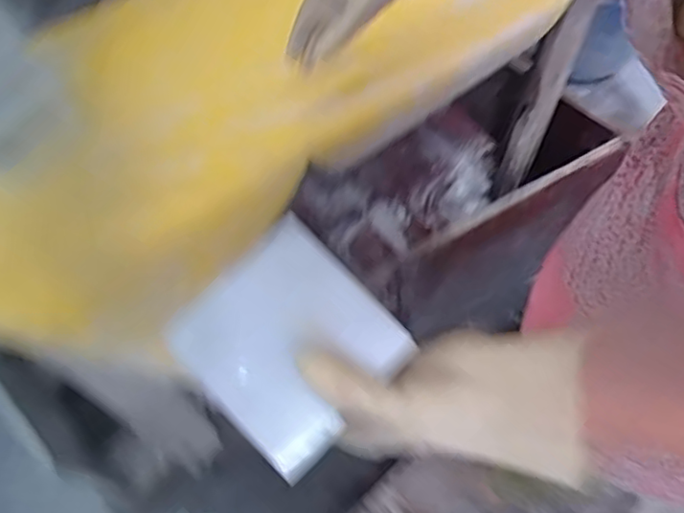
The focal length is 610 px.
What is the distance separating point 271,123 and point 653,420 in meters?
0.47

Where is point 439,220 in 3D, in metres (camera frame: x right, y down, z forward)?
(0.181, -0.067, 1.144)

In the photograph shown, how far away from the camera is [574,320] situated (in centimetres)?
66.7

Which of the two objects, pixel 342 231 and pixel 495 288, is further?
pixel 495 288

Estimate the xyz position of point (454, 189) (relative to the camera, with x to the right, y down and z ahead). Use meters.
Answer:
(0.213, -0.128, 1.163)

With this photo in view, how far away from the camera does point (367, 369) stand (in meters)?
0.34

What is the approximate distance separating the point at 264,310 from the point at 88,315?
29.7 cm

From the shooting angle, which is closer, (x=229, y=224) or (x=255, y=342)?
(x=255, y=342)

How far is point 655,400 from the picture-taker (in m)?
0.28

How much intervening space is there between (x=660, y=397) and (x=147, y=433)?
3.189 feet

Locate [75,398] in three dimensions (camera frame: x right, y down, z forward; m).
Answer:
(-0.432, 0.230, 0.995)

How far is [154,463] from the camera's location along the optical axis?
111.4 centimetres

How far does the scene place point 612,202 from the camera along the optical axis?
59.4 cm

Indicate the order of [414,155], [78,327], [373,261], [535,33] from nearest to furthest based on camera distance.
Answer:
[78,327] → [535,33] → [373,261] → [414,155]

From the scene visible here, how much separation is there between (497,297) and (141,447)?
2.483 ft

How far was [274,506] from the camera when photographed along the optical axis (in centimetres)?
118.8

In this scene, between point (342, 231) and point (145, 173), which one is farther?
point (342, 231)

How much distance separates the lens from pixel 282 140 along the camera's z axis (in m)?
0.63

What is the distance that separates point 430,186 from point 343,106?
537 millimetres

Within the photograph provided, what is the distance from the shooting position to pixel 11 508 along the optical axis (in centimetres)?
106.0

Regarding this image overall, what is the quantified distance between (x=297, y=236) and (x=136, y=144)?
1.079ft

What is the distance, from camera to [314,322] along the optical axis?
0.35 meters

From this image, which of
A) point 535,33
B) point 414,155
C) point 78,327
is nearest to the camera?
point 78,327
